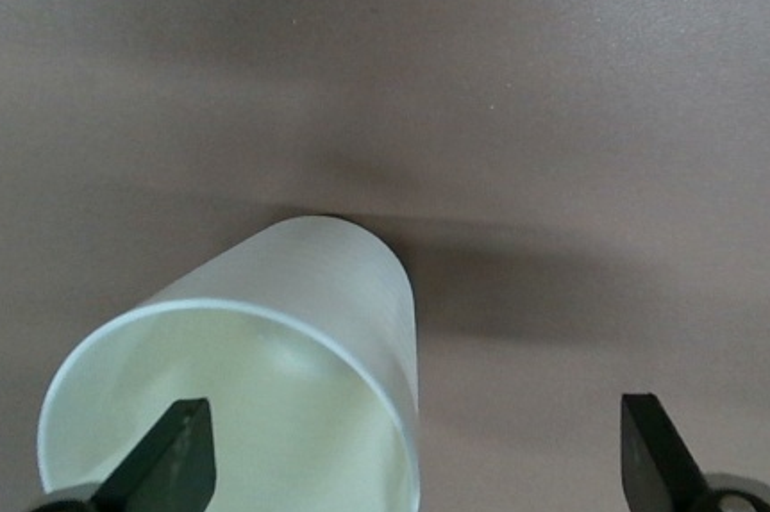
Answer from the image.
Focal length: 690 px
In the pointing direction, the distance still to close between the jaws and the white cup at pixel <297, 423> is 2.4 cm.
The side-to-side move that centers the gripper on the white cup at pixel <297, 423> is 3.4 cm left.
